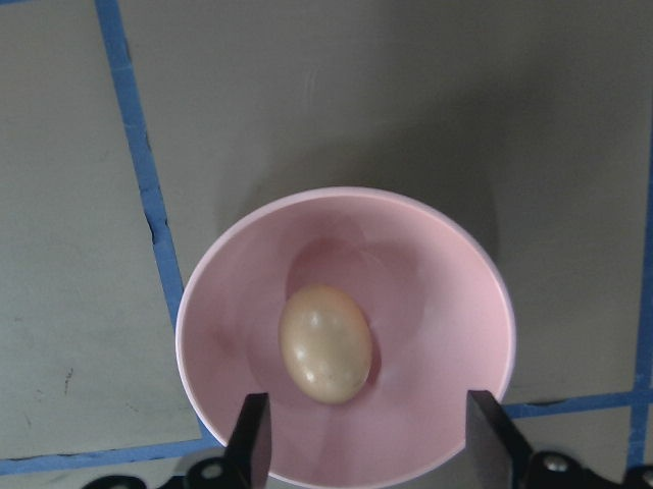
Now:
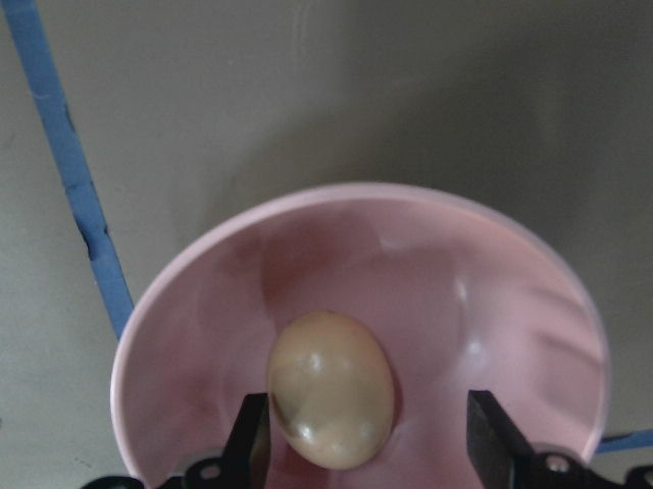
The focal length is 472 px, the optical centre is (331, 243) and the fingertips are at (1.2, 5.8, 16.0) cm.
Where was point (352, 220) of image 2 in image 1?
[344, 216]
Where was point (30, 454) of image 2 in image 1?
[91, 399]
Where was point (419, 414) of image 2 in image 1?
[394, 369]
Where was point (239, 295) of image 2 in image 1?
[262, 270]
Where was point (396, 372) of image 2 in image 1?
[375, 333]
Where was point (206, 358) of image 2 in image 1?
[236, 316]
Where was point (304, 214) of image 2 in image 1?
[310, 210]
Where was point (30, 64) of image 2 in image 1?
[124, 104]
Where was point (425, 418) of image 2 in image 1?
[398, 372]
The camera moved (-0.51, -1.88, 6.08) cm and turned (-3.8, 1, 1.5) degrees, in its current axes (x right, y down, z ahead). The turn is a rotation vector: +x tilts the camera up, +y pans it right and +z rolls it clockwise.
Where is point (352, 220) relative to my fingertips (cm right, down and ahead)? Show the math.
Same point in image 1: (344, 216)
Lens distortion: small
With the camera's turn undone = (344, 216) rotated by (3.8, -1, -1.5) degrees = (335, 184)
Shift in y = 184 - 220 = -36 px
Pixels from centre = 184 - 243 = -59 px
Depth = (focal length * move down - pixels from centre * move ahead) / shift = (472 * (-1.88) - (-59) * 6.08) / (-36) = (-887.36 - (-358.72)) / (-36) = -528.64 / (-36) = 14.7 cm
Right of the camera = (x - centre x) * depth / focal length = (352 - 331) * 14.7 / 472 = 0.7 cm
Down from the camera = (y - centre y) * depth / focal length = (220 - 243) * 14.7 / 472 = -0.7 cm
From the fingertips = (right, down, depth) - fingertips = (0.7, -0.7, 14.7) - (1.2, 5.8, 16.0) = (-0.5, -6.5, -1.3) cm
Between the fingers? no
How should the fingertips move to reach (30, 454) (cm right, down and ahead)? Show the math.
Same point in image 1: (91, 399)
Lens distortion: small
With the camera's turn undone = (91, 399) rotated by (3.8, -1, -1.5) degrees = (89, 372)
Shift in y = 372 - 454 = -82 px
Pixels from centre = 372 - 243 = 129 px
Depth = (focal length * move down - pixels from centre * move ahead) / shift = (472 * (-1.88) - 129 * 6.08) / (-82) = (-887.36 - 784.32) / (-82) = -1671.68 / (-82) = 20.4 cm
Right of the camera = (x - centre x) * depth / focal length = (30 - 331) * 20.4 / 472 = -13.0 cm
Down from the camera = (y - centre y) * depth / focal length = (454 - 243) * 20.4 / 472 = 9.1 cm
From the fingertips = (right, down, depth) - fingertips = (-13.0, 9.1, 20.4) - (1.2, 5.8, 16.0) = (-14.2, 3.3, 4.4) cm
Between the fingers? no
